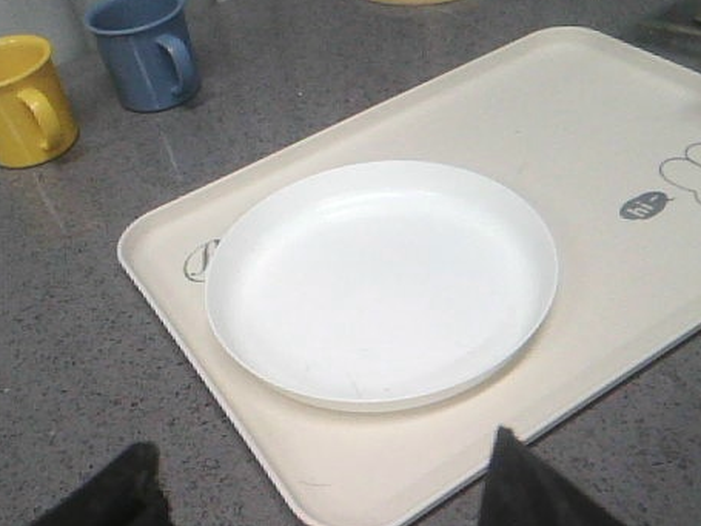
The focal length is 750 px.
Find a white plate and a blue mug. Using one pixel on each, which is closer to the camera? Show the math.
White plate: pixel (378, 286), depth ≈ 40.8 cm
Blue mug: pixel (137, 26), depth ≈ 57.7 cm
Compare the depths: 40.8 < 57.7
Answer: white plate
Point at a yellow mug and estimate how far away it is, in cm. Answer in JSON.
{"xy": [3, 80], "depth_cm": 54.7}
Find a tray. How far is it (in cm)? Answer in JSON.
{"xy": [675, 188], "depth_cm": 43.2}
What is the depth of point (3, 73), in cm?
54.6
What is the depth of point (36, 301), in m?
0.44
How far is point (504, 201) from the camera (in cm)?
42.2
